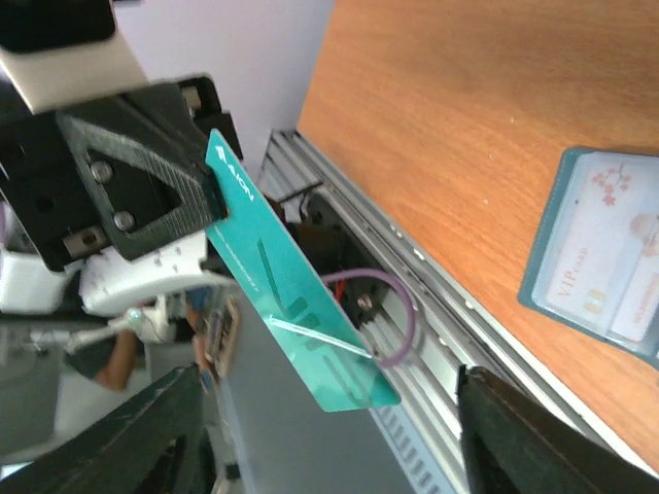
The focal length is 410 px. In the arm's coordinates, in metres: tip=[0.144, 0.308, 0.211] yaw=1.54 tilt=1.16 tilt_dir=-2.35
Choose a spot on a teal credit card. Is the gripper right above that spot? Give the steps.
Teal credit card: pixel (293, 303)
Going straight down, the gripper lands at: (384, 383)
Gap right in the picture ≈ -0.024 m
Gap up in the picture ≈ 0.022 m
Picture right, in the arm's axes = (cos(yaw), sin(yaw)) = (cos(1.54), sin(1.54)) = (0.031, 1.000)
Picture up, in the arm's axes = (-sin(yaw), cos(yaw)) = (-1.000, 0.031)
Move = gap right × picture right + gap up × picture up = -0.024 × (0.031, 1.000) + 0.022 × (-1.000, 0.031) = (-0.023, -0.023) m
Target = tip + move = (0.144, 0.308) + (-0.023, -0.023) = (0.121, 0.285) m
Length of the move = √((-0.023)² + (-0.023)²) = 0.033 m
Lined up (within 0.02 m)? 0.033 ≥ 0.02, so no
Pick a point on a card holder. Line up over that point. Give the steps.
Card holder: pixel (591, 277)
Going straight down, the gripper lands at: (384, 383)
Gap right in the picture ≈ -0.031 m (measured parallel to the ground, though from here the point appears right of the landing spot)
Gap up in the picture ≈ 0.044 m
Picture right, in the arm's axes = (cos(yaw), sin(yaw)) = (cos(1.54), sin(1.54)) = (0.031, 1.000)
Picture up, in the arm's axes = (-sin(yaw), cos(yaw)) = (-1.000, 0.031)
Move = gap right × picture right + gap up × picture up = -0.031 × (0.031, 1.000) + 0.044 × (-1.000, 0.031) = (-0.045, -0.030) m
Target = tip + move = (0.144, 0.308) + (-0.045, -0.030) = (0.099, 0.278) m
Length of the move = √((-0.045)² + (-0.030)²) = 0.054 m
Lined up before the move (within 0.02 m)? 0.054 ≥ 0.02, so no
